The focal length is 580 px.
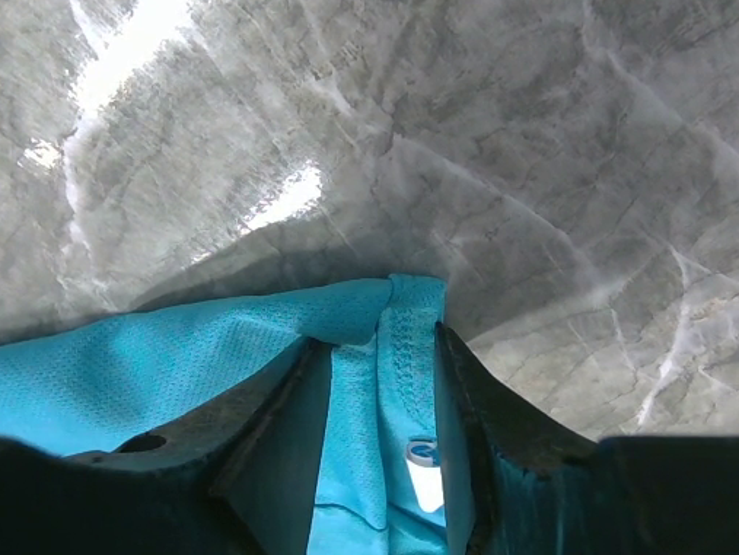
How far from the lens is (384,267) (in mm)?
135

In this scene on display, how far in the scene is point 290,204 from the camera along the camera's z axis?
126 mm

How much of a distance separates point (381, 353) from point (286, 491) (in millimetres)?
54

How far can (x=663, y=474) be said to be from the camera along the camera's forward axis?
0.032 metres

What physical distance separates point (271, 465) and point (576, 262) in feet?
0.261

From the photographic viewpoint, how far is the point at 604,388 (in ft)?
0.513

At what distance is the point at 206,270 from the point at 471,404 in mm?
80

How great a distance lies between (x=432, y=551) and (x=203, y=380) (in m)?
0.127

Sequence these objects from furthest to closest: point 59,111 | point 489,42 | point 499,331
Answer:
1. point 499,331
2. point 59,111
3. point 489,42

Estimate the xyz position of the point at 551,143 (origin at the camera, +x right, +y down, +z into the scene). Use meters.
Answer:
(0.035, -0.026, 0.108)

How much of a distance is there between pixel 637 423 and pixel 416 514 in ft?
0.280

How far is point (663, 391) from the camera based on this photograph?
0.506 ft

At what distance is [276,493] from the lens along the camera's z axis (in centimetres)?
9.2

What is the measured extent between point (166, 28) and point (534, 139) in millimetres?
70

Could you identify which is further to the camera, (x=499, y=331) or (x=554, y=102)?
(x=499, y=331)

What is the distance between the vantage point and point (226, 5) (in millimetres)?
98

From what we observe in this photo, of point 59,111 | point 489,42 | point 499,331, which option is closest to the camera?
point 489,42

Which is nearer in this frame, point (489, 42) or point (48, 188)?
point (489, 42)

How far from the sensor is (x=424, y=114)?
107 mm

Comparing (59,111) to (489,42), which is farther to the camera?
(59,111)

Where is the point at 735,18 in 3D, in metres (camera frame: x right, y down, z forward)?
(0.059, -0.042, 0.088)

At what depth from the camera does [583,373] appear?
15.3 centimetres

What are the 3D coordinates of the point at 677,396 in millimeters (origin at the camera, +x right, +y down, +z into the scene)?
(86, 33, 155)
